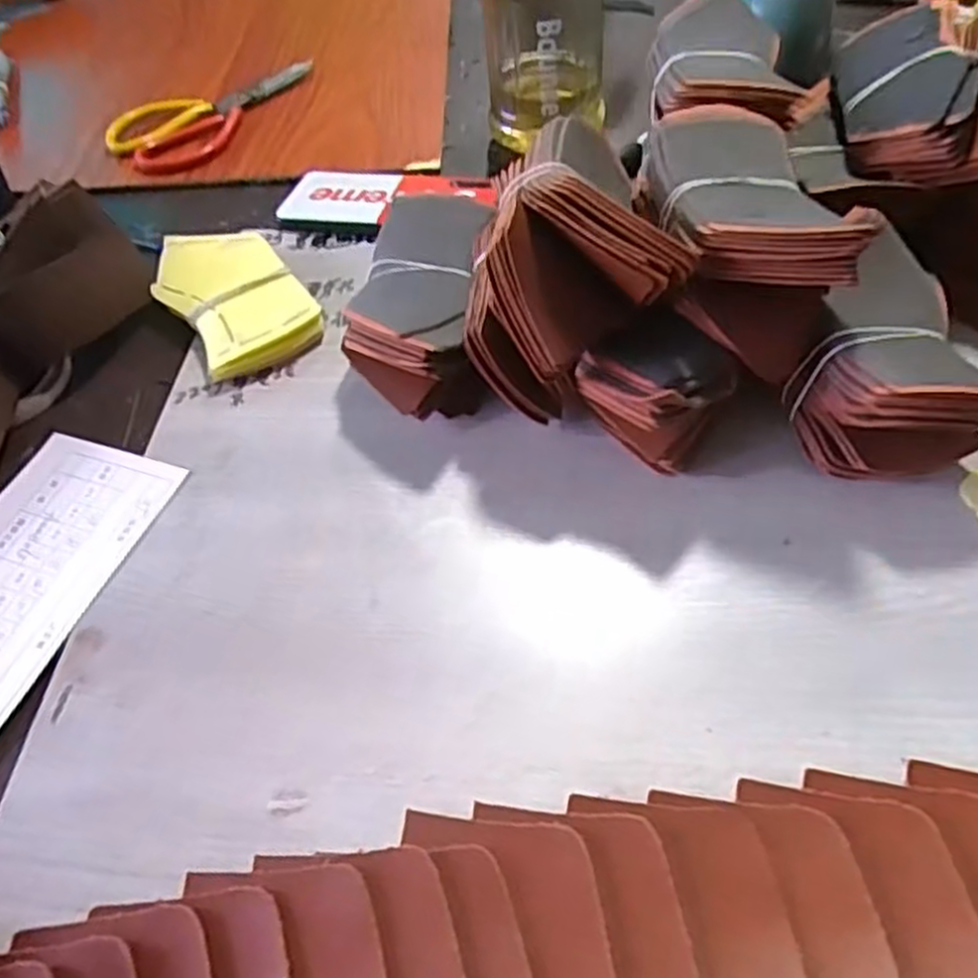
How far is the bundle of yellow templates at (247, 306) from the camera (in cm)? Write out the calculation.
Opposite edges: (168, 235), (259, 372)
Real span parallel to the image plane ≈ 10.9 cm
Span in the image = √((259 − 168)² + (372 − 235)²) = 164 px
Focal length ≈ 790 px
Distance from the camera = focal length × real span / span in the image = 790 × 10.9 / 164 = 52.5 cm
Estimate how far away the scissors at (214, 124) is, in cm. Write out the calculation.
Opposite edges: (105, 131), (309, 75)
Real span parallel to the image plane ≈ 18.6 cm
Span in the image = √((309 − 105)² + (131 − 75)²) = 212 px
Distance from the camera = focal length × real span / span in the image = 790 × 18.6 / 212 = 69.3 cm
